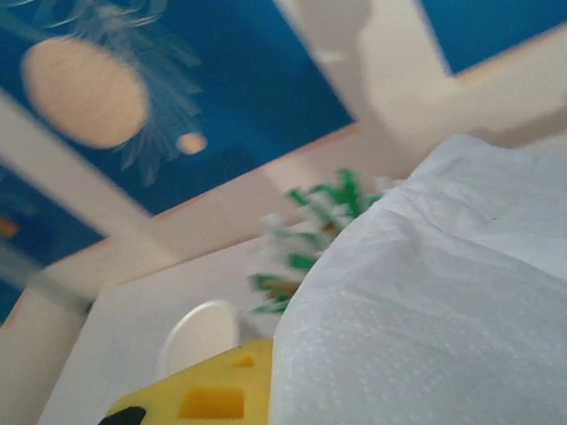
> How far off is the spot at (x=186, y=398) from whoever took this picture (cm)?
7.0 cm.
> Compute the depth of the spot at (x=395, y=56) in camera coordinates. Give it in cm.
49.5 cm.
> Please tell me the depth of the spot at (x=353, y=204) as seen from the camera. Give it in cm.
32.6 cm.
